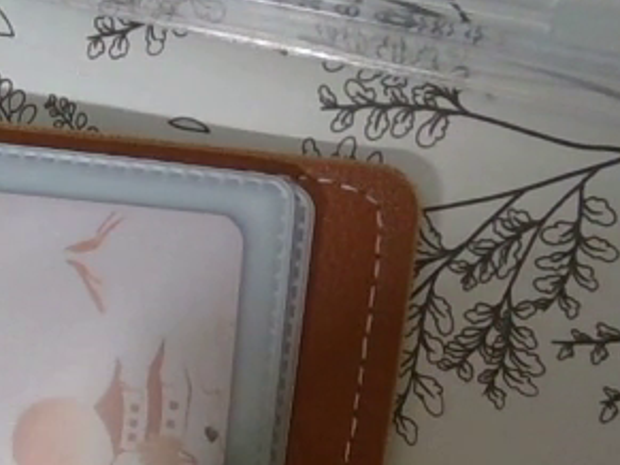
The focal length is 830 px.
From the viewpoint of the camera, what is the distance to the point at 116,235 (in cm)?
9.0

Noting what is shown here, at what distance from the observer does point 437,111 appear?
0.303 feet

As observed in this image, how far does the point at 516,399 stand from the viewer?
9.3 centimetres

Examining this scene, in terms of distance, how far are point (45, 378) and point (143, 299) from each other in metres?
0.015

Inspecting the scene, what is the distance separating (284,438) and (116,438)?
0.76 inches

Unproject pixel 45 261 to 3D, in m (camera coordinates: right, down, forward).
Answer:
(-0.030, 0.003, 0.091)

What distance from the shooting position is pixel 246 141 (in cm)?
9.6

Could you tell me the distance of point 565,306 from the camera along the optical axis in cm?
9.2

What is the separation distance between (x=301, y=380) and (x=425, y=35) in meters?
0.039

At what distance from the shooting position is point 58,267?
0.297 feet

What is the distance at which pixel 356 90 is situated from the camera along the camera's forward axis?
93 millimetres

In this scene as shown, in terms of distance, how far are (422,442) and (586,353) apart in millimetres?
20

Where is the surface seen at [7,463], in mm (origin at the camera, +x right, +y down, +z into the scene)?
(-36, 27, 94)

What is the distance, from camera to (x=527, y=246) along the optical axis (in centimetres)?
9.2

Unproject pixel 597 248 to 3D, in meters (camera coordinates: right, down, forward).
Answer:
(0.029, 0.002, 0.091)

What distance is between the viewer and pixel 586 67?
0.089 metres

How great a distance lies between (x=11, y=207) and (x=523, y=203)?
55 mm
